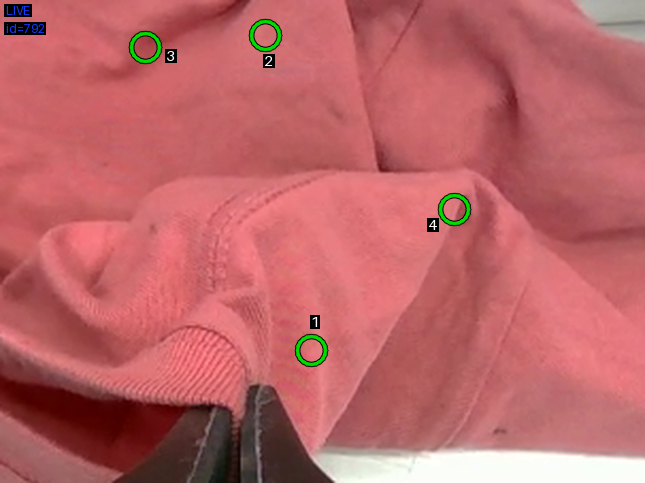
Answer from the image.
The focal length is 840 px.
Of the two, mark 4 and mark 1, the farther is mark 4.
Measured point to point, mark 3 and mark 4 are 10.6 centimeters apart.
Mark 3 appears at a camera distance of 24.5 centimeters.
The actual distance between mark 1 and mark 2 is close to 10.5 centimeters.
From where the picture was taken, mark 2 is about 23.3 centimeters away.
